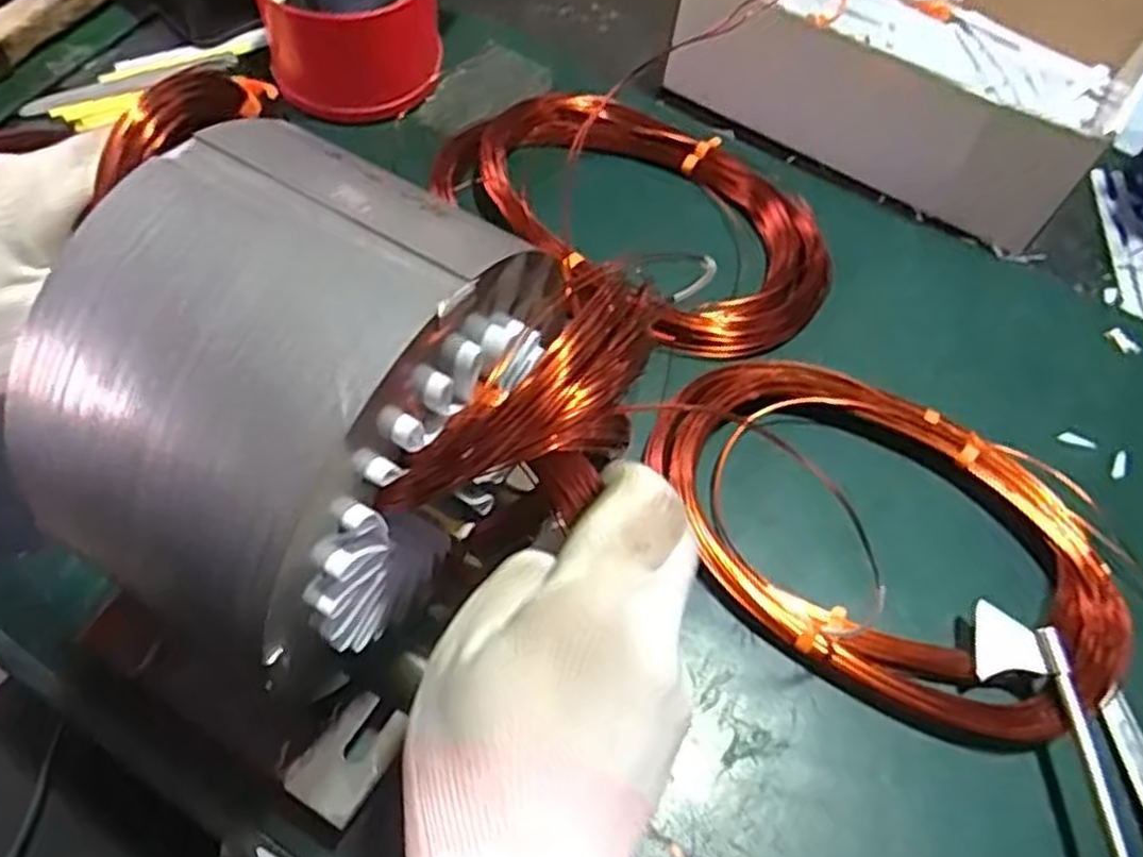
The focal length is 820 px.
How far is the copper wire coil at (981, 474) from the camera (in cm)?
37.0
